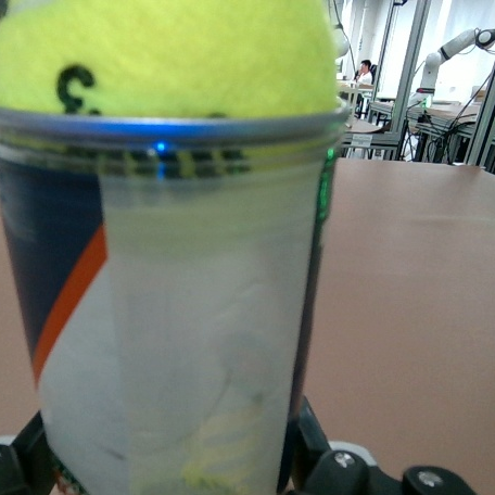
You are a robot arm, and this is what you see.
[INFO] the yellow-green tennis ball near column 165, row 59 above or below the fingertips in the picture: above
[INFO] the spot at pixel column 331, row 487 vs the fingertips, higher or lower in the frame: lower
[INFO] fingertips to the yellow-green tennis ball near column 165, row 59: 0.138 metres
